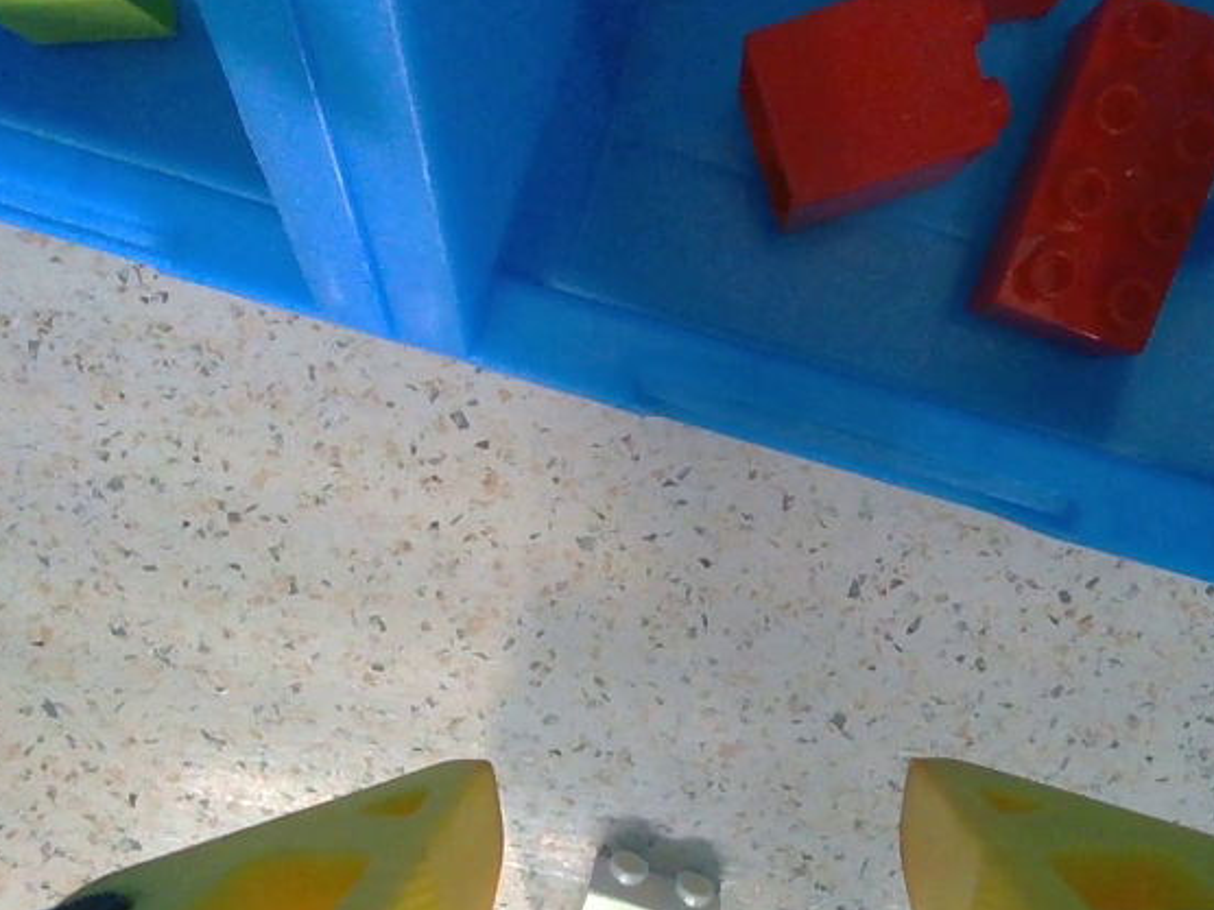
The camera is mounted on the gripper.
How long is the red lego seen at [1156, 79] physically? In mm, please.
65

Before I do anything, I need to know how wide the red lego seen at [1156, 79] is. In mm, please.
34

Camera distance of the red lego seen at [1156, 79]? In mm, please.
161

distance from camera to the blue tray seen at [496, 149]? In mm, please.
120

